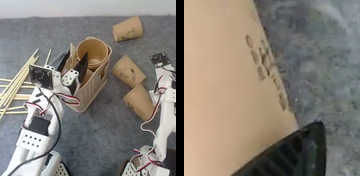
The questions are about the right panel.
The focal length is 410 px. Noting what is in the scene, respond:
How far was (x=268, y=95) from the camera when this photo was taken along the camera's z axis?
12.6 centimetres

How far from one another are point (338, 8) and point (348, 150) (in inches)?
2.32

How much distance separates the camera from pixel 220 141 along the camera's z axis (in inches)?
4.52

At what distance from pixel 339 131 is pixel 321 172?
0.05m

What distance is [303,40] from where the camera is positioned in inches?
6.33

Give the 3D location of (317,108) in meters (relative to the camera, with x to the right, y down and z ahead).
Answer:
(0.018, 0.008, 0.166)

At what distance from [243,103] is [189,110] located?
0.050 feet

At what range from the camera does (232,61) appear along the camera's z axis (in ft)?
0.37

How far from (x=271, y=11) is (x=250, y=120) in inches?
2.17

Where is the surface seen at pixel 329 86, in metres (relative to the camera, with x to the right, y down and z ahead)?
(0.023, -0.001, 0.164)

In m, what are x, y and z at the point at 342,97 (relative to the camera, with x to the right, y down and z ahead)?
(0.028, 0.004, 0.165)

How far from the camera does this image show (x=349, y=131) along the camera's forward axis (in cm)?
16.8

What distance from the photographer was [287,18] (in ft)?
0.52

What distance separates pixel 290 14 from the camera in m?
0.16

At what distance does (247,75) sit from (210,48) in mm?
15

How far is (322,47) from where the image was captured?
0.16 metres

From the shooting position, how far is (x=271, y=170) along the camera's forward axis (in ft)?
0.35
